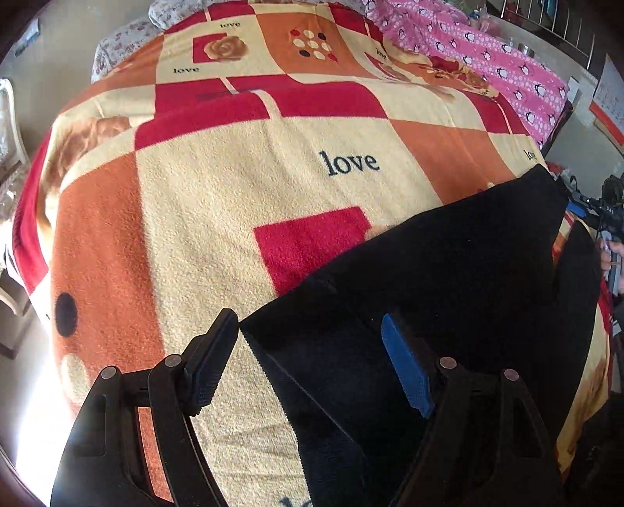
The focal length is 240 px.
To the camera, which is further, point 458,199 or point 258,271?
point 458,199

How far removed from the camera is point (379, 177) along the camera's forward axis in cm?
20.4

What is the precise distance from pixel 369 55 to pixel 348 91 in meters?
0.594

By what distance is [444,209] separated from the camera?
0.614 feet

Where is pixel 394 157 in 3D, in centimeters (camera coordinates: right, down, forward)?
(8.2, -9.6, 21.7)

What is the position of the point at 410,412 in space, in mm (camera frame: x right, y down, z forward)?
(57, 90, 107)

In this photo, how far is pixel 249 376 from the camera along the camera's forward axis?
12.0cm

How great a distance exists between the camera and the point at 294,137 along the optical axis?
0.638 feet

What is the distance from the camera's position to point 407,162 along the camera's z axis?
219mm

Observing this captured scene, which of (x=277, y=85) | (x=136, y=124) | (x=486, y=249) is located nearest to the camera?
(x=486, y=249)

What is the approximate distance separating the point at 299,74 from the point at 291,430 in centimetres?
55.5

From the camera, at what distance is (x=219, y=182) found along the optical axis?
6.64 inches

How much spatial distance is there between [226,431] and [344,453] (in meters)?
0.066

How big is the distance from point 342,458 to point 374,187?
0.660 ft

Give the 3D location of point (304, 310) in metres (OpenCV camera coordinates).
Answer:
(-0.004, 0.031, 0.132)

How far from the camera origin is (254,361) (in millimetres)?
125

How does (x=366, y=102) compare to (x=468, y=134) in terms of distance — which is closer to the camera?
(x=366, y=102)

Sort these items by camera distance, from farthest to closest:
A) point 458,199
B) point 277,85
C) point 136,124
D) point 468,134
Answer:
point 277,85
point 468,134
point 136,124
point 458,199

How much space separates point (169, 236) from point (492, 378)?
0.198m

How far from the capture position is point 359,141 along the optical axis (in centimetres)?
21.2

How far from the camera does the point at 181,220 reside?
15.6 cm

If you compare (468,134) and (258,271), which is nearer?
(258,271)

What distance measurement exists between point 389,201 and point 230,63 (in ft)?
1.539
